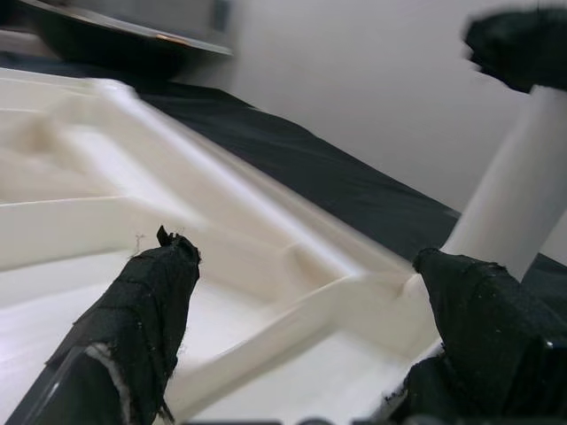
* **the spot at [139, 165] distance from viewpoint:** 32.1cm
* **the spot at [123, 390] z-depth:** 6.2cm
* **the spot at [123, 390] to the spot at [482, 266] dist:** 7.7cm
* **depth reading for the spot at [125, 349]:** 6.2cm
